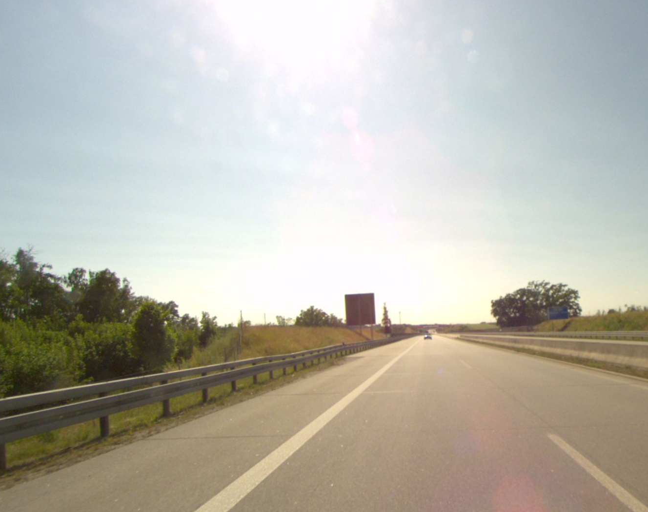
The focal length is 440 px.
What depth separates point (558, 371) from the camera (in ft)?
49.2

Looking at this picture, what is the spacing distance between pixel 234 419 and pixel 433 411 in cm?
408

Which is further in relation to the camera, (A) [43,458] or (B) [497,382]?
(B) [497,382]

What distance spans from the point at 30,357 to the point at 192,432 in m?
37.0

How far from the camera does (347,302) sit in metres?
79.0

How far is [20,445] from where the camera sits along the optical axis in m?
6.42

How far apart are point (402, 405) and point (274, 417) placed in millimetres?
2763

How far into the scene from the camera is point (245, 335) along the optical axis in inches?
1274

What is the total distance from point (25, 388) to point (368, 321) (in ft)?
170

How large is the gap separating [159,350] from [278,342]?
25.7 ft

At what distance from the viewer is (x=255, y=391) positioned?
1416cm

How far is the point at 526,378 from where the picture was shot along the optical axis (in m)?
13.6

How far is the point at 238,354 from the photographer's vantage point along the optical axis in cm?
2588

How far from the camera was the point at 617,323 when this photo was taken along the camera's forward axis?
1976 inches

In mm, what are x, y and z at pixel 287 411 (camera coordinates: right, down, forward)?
(-788, 3450, 9962)

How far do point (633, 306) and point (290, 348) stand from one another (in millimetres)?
57755

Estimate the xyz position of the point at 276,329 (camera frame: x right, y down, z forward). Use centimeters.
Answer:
(-352, 589, 3670)

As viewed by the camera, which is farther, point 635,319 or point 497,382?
point 635,319

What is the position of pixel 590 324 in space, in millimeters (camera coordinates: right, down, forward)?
(41084, 9829, 61330)

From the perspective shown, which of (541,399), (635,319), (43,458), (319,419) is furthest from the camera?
(635,319)

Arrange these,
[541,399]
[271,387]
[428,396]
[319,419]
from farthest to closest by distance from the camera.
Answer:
1. [271,387]
2. [428,396]
3. [541,399]
4. [319,419]

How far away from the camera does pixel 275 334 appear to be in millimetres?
35292

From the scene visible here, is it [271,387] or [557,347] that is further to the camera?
[557,347]
